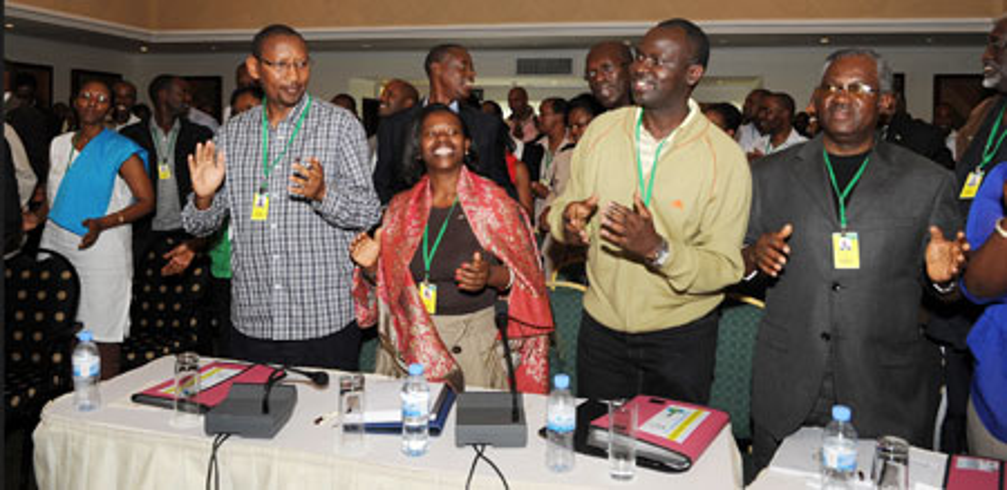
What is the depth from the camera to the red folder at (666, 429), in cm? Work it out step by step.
Opposite edges: (591, 421), (711, 444)
True size across the view ≈ 28.7 cm
Apparent size = √((711 - 591)² + (444 - 421)²) = 122 px
Focal length ≈ 790 px
Depth = focal length × true size / apparent size = 790 × 28.7 / 122 = 185.8 cm
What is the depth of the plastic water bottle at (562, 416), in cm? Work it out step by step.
Opposite edges: (564, 374), (558, 472)
True size across the view ≈ 21.8 cm
Apparent size = √((564 - 558)² + (472 - 374)²) = 98 px
Depth = focal length × true size / apparent size = 790 × 21.8 / 98 = 175.7 cm
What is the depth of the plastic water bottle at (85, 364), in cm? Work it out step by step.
Opposite edges: (85, 329), (85, 411)
True size across the view ≈ 21.3 cm
Apparent size = 411 - 329 = 82 px
Depth = focal length × true size / apparent size = 790 × 21.3 / 82 = 205.2 cm
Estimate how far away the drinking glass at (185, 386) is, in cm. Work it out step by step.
Opposite edges: (183, 353), (187, 428)
True size across the view ≈ 19.5 cm
Apparent size = √((187 - 183)² + (428 - 353)²) = 75 px
Depth = focal length × true size / apparent size = 790 × 19.5 / 75 = 205.4 cm
